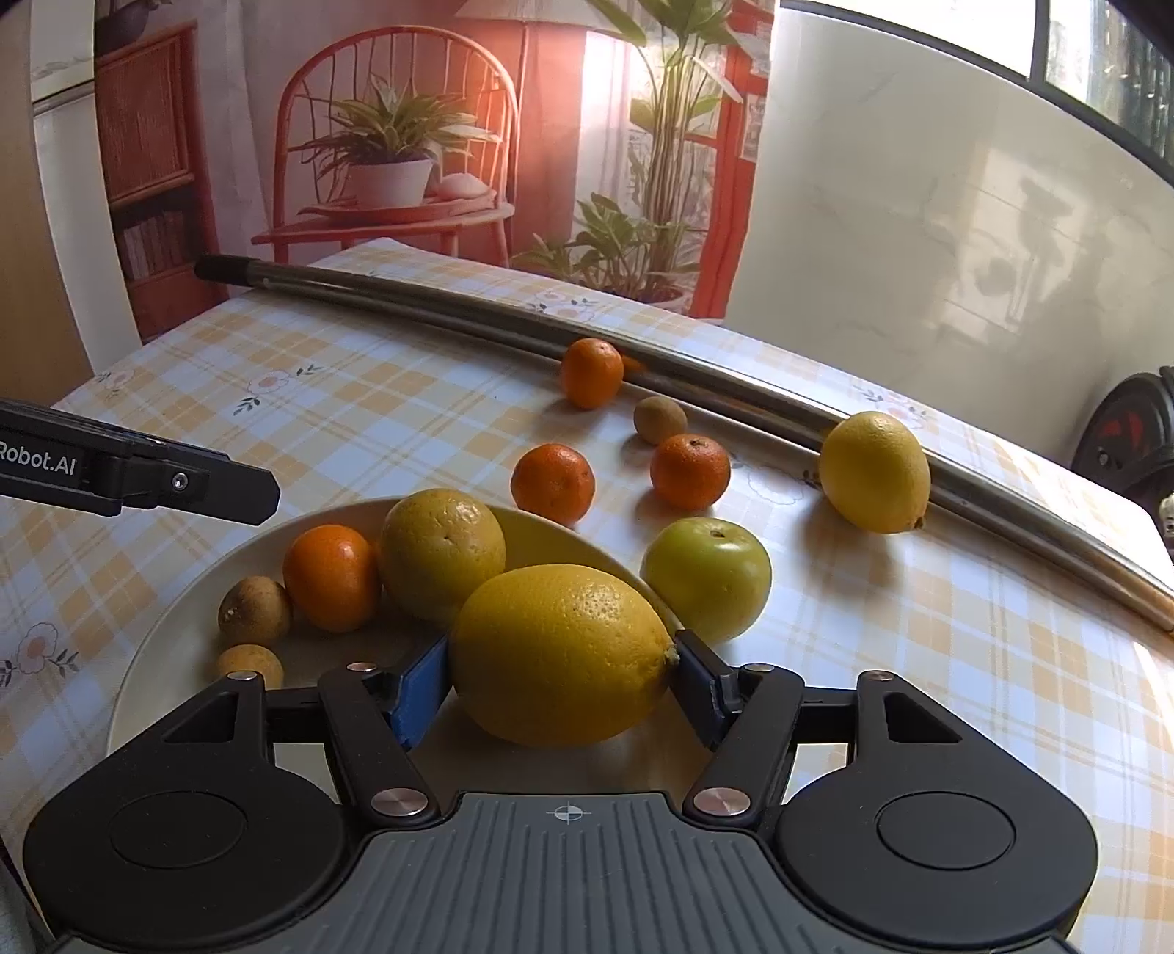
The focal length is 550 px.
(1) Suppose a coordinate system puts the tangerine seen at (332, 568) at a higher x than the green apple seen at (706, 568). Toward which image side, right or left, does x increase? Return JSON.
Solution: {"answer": "left"}
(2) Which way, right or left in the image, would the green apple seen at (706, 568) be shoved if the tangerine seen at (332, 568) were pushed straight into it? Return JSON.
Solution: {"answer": "right"}
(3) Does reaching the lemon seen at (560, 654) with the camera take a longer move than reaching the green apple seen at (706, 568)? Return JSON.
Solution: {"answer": "no"}
